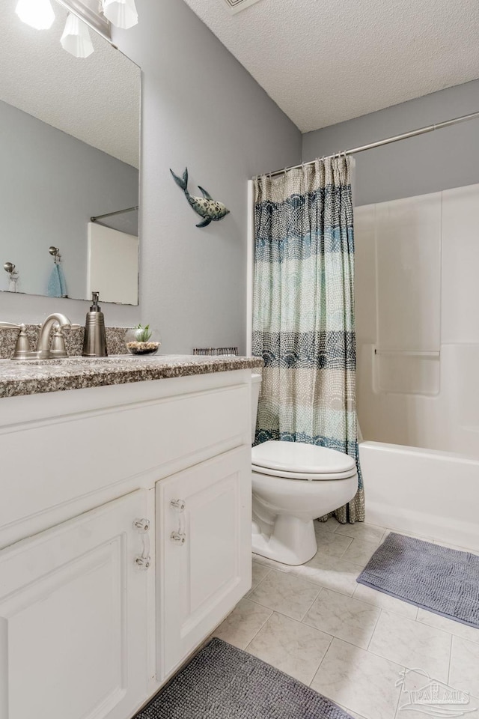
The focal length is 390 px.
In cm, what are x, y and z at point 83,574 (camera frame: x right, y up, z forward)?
(-28, -39, 70)

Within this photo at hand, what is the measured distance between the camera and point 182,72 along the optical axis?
1739 mm

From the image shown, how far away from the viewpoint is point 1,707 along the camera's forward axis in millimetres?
589

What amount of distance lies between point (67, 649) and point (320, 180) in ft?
6.75

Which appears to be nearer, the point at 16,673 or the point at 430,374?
the point at 16,673

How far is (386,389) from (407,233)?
1.00 metres

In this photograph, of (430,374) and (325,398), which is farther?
(430,374)

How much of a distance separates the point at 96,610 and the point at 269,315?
1665 mm

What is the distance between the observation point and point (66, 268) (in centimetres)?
126

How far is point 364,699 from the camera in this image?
101 cm

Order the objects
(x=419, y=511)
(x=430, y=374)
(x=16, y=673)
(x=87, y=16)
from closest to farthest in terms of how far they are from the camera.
1. (x=16, y=673)
2. (x=87, y=16)
3. (x=419, y=511)
4. (x=430, y=374)

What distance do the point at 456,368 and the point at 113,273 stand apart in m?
1.99

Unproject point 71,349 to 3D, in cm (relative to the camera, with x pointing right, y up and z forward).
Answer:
(-55, 3, 129)

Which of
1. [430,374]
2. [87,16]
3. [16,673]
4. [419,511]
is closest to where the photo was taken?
[16,673]

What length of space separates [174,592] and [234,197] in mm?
1866

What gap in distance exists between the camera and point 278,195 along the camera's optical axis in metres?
2.16

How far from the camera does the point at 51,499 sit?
2.12ft

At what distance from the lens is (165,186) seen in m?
1.64

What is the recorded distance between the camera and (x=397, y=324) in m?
2.52

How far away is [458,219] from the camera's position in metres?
2.29

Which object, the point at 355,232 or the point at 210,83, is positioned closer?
the point at 210,83

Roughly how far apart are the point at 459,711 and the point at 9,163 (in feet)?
6.17

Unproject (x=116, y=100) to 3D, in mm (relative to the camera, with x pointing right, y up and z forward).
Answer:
(-450, 946, 1429)
